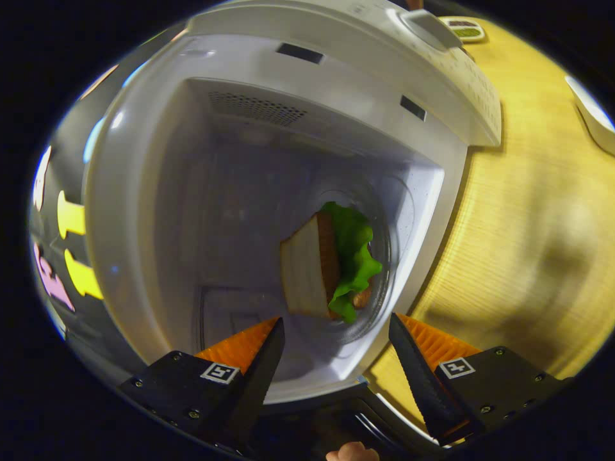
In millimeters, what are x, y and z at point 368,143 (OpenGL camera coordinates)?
(40, 69, -126)

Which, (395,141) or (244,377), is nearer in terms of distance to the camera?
(244,377)

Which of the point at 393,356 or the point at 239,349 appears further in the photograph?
the point at 393,356

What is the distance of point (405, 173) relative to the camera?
0.493 ft

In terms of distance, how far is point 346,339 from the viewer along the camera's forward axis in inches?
7.62

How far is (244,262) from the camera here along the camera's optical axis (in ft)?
1.396

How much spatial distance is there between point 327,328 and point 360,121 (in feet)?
0.788

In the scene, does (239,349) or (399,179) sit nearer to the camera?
(239,349)

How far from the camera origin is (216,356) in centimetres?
8.3

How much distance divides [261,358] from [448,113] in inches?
7.79

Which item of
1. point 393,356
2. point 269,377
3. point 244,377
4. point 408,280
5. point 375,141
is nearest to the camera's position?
point 244,377

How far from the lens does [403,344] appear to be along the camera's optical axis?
0.325ft

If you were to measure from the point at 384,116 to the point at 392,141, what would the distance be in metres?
0.021

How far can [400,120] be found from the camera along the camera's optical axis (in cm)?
9.0

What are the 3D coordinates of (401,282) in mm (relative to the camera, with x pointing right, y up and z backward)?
(76, -48, -150)

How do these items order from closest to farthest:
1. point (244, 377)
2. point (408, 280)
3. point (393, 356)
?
point (244, 377)
point (408, 280)
point (393, 356)

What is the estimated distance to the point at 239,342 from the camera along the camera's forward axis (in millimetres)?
102

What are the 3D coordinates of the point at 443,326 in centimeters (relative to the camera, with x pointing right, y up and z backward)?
(12.6, -10.5, -14.3)

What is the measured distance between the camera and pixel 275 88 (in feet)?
0.223

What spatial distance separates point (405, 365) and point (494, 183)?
17.3 centimetres

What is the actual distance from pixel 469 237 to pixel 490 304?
0.070 meters

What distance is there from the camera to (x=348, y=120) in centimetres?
8.9

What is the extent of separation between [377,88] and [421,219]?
0.110m
